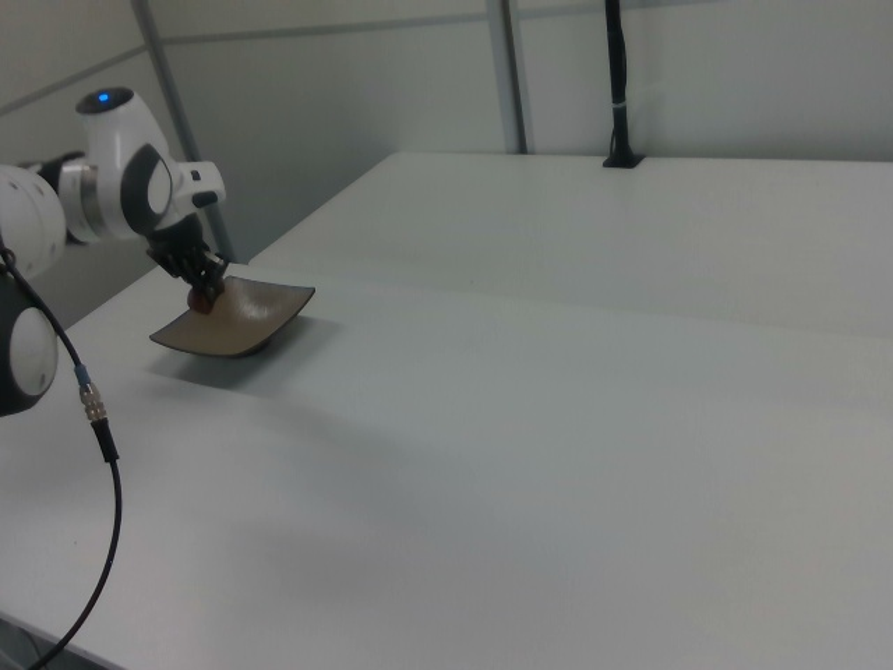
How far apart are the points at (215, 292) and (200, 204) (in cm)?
18.1
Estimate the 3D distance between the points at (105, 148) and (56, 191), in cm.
20.7
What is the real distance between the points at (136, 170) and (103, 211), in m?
0.060
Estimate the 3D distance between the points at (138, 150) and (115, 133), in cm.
3.2
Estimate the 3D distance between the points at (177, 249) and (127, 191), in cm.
19.4
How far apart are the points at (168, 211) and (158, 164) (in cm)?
10.3
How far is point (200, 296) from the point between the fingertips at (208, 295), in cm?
1.3
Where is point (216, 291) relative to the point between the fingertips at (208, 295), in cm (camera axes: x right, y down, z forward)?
1.8, -0.5, -1.9
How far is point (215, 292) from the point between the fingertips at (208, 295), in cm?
2.7
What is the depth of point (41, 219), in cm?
75.9
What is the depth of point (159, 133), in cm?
105.3
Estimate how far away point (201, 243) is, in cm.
118.2
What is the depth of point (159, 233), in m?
1.132
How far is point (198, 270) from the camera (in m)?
1.228
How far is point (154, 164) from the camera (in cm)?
100.4
